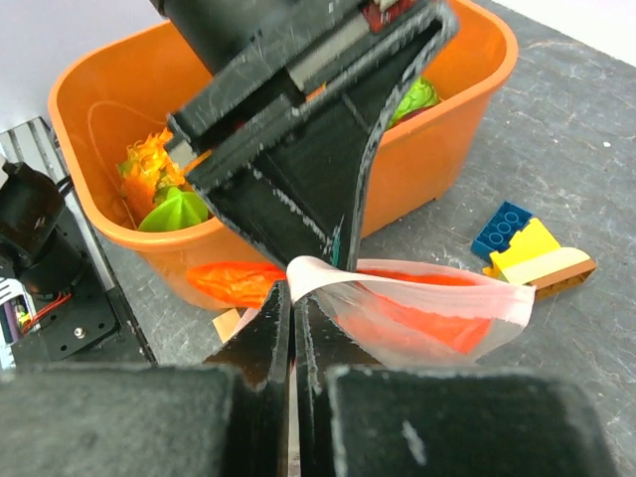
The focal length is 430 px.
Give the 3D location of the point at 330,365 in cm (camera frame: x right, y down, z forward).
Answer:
(0.2, 2.3, 7.9)

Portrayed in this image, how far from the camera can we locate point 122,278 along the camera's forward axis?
0.459 metres

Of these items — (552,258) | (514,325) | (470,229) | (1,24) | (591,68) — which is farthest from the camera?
(591,68)

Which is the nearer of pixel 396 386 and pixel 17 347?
pixel 396 386

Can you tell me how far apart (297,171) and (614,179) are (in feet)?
1.549

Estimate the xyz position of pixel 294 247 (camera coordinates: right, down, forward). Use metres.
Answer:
(-0.009, 0.004, 0.172)

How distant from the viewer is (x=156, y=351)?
0.409 meters

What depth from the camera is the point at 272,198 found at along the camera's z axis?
0.162m

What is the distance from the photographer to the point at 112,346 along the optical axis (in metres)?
0.412

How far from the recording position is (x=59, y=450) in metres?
0.029

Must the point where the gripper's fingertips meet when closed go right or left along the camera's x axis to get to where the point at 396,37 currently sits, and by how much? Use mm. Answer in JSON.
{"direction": "right", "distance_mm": 31}

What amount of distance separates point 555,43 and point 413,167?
424 mm

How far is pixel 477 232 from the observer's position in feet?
1.510

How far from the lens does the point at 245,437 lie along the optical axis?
44 millimetres

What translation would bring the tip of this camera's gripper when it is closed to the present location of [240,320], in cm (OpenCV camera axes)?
(-6.3, 5.8, 24.4)

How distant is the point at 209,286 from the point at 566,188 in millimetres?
437

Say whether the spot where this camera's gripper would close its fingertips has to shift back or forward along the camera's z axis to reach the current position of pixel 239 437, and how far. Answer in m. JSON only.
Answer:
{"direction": "back", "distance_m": 0.109}

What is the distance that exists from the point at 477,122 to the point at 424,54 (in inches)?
11.42

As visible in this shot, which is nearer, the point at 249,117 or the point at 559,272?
the point at 249,117

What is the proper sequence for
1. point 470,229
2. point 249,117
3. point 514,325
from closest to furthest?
point 249,117 → point 514,325 → point 470,229

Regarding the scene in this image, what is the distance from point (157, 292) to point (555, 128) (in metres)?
0.505

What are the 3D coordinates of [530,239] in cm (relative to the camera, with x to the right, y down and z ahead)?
(20.1, 0.1, 41.5)

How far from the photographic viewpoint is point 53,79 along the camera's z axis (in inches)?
23.96

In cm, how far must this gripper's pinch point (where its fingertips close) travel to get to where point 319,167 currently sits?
4.4

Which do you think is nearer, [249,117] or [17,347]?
[249,117]

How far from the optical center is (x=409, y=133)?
1.049ft

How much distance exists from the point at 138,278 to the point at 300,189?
1.172ft
